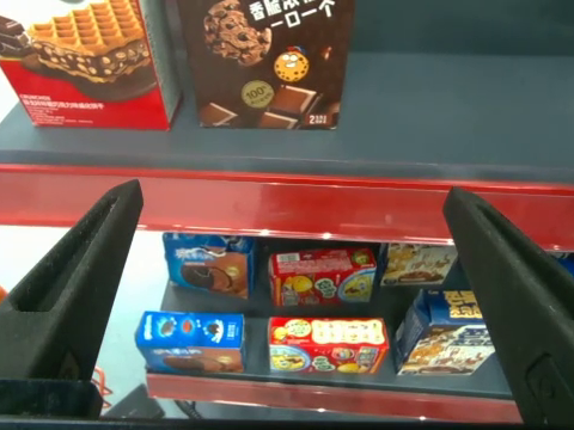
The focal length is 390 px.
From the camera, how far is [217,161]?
0.235 meters

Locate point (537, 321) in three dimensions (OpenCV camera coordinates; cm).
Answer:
(5.4, 2.3, 8.8)

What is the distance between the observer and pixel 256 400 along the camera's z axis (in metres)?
0.555

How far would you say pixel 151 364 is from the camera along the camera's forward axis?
52.7 cm

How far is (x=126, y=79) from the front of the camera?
0.750 feet

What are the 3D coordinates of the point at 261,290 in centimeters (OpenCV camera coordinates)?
(-4.2, 12.3, 63.4)

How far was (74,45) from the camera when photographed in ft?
0.699

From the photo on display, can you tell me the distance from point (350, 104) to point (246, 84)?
0.256ft

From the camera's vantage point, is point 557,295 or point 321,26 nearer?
point 557,295

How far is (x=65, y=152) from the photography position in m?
0.234

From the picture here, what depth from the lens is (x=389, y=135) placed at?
9.81 inches

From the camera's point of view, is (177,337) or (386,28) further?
(177,337)

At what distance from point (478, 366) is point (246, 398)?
0.326m

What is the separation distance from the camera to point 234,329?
19.87 inches

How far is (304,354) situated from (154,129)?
368 millimetres

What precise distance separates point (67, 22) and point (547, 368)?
0.821ft

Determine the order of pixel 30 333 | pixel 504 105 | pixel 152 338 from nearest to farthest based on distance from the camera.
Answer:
pixel 30 333, pixel 504 105, pixel 152 338

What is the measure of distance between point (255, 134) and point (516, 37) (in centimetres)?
23.7

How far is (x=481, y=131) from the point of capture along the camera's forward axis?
0.252 m

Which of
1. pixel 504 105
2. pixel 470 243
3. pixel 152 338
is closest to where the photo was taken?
pixel 470 243

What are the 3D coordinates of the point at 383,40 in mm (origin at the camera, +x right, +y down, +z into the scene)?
(77, -140, 321)

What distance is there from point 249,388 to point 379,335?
0.197 m

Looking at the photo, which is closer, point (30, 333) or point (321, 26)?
point (30, 333)
